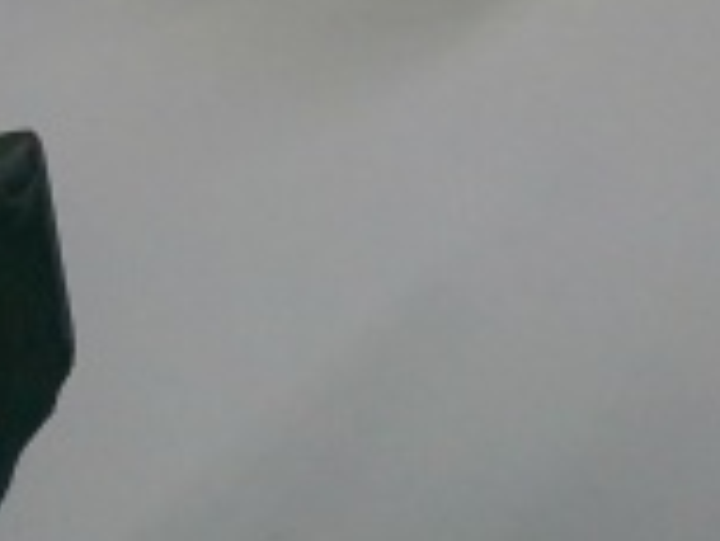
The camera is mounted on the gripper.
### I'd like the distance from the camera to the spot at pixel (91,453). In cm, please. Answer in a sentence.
From where the picture was taken, the spot at pixel (91,453) is about 19.4 cm away.

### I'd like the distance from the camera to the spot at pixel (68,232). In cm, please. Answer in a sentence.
From where the picture was taken, the spot at pixel (68,232) is about 23.7 cm away.

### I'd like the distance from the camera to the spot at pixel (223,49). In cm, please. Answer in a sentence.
From where the picture was taken, the spot at pixel (223,49) is about 27.2 cm away.

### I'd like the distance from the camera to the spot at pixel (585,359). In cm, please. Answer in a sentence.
From where the picture was taken, the spot at pixel (585,359) is about 18.1 cm away.

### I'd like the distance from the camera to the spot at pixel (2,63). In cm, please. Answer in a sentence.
From where the picture was taken, the spot at pixel (2,63) is about 29.1 cm away.

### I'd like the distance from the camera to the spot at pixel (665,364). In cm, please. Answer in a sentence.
From where the picture was taken, the spot at pixel (665,364) is about 17.6 cm away.

